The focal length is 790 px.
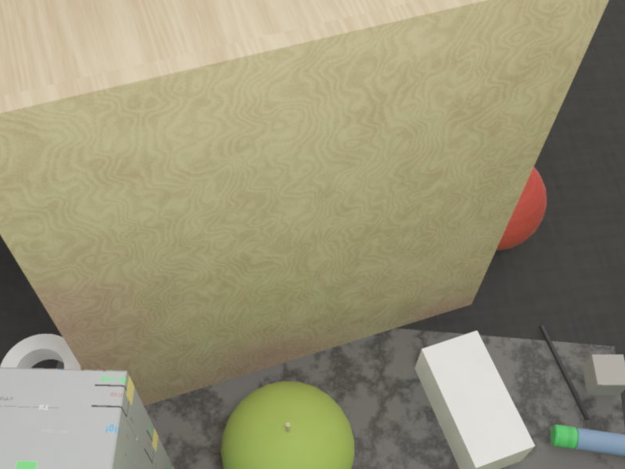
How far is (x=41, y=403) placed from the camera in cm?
33.6

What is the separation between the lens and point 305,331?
0.519 meters

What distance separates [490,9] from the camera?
1.019 ft

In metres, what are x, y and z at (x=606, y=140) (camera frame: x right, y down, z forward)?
(0.245, -0.078, 0.661)

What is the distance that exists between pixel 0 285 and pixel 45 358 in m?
0.072

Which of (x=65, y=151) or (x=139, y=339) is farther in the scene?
(x=139, y=339)

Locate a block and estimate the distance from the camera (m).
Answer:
(605, 375), 0.531 m

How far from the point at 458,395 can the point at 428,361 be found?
1.14 inches

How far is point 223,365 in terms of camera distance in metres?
0.521

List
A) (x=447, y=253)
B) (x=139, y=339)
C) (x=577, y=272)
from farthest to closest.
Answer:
(x=577, y=272) > (x=447, y=253) > (x=139, y=339)

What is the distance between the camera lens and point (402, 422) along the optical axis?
53.3 centimetres

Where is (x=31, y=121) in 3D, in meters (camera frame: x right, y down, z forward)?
(-0.099, -0.040, 0.279)

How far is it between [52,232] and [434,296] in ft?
0.937

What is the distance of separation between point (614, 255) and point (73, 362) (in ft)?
1.322

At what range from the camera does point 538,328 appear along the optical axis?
0.571 meters

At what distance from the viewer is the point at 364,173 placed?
380 mm

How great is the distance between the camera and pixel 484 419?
0.500m

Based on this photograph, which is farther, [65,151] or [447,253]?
[447,253]
